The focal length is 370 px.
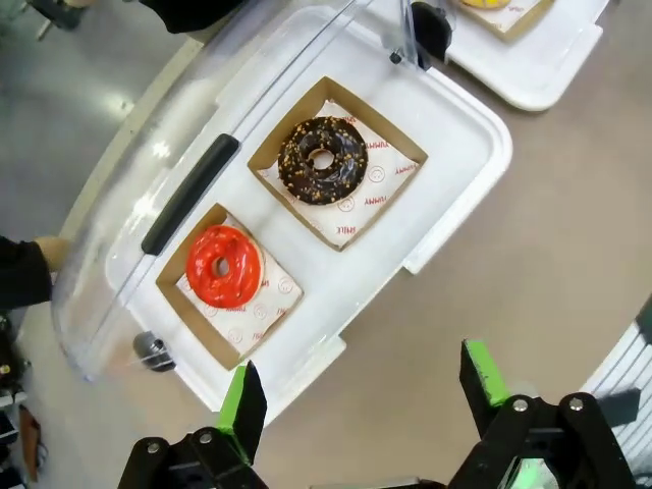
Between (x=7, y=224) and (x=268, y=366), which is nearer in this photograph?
(x=268, y=366)

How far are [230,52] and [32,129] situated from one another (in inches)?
92.70

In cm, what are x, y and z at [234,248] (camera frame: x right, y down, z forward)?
(-9.4, -0.2, 38.0)

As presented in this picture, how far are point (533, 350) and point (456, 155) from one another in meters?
0.22

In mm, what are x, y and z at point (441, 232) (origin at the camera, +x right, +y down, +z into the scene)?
(112, -17, 345)

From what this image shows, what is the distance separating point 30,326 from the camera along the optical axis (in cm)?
158.2

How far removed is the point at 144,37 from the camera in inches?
57.87

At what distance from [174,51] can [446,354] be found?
1.68 metres

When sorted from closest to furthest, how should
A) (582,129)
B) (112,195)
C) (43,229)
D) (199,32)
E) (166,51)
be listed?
(112,195)
(582,129)
(199,32)
(166,51)
(43,229)

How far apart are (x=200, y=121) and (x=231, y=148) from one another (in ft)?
0.12

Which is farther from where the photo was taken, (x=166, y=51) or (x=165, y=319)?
(x=166, y=51)

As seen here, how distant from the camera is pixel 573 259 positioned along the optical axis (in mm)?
335

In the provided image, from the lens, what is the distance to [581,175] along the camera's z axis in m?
0.33

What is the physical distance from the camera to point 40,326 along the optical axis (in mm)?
1556

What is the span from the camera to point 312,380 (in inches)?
14.65

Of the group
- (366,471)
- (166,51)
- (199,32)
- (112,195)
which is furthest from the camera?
(166,51)

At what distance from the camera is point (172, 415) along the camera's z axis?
43.3 centimetres

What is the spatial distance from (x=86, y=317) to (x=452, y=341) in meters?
0.35

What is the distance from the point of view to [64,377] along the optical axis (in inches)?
59.23

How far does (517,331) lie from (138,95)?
1.74 metres

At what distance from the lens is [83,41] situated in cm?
159.4

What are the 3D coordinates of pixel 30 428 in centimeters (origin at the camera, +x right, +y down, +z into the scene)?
(-180.2, 109.0, 153.8)

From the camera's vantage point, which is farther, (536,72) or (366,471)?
(366,471)
